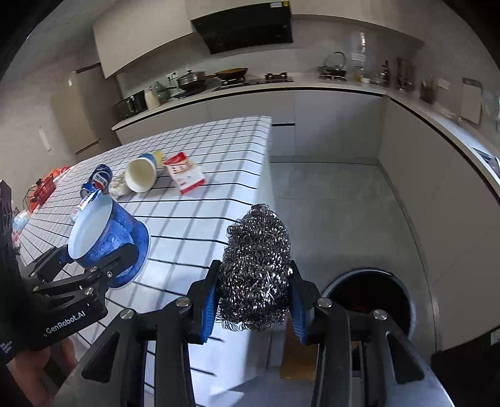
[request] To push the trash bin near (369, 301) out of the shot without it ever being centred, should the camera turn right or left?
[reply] left
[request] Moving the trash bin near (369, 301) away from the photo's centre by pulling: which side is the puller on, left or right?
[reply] right
